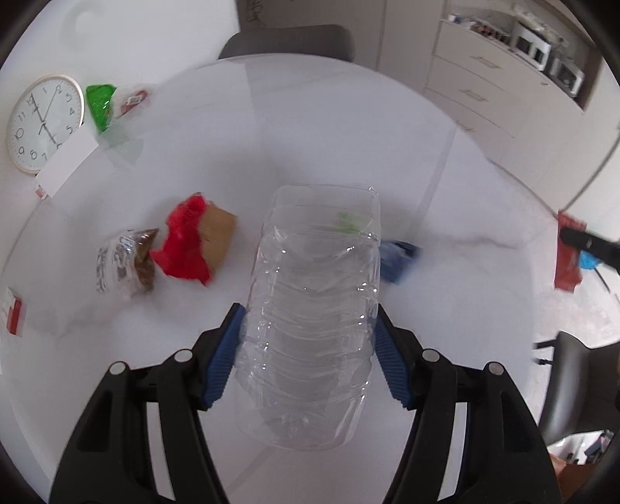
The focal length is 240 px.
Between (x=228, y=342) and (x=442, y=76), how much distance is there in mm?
2076

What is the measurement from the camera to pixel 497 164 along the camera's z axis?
141.3 cm

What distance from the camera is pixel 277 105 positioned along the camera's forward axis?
395 mm

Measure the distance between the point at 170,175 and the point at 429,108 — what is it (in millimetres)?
547

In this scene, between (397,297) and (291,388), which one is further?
(397,297)

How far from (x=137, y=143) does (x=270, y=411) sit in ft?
1.77

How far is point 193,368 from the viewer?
6.9cm

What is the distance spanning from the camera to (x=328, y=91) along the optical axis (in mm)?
428

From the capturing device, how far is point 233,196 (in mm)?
289

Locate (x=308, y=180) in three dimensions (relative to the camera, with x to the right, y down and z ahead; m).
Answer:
(0.002, -0.099, 0.300)

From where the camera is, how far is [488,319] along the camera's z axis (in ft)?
0.71

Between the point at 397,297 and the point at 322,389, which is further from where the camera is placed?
the point at 397,297

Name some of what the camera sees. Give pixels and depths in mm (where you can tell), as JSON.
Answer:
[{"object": "clear plastic bottle", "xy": [313, 309]}, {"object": "tabletop", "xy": [311, 129], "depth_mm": 355}]

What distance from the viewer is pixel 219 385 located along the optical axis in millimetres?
77

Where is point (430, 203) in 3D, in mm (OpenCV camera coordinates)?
(170, -71, 287)

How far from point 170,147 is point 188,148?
0.153ft

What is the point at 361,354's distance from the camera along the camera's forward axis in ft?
0.46

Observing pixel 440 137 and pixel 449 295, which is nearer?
pixel 449 295
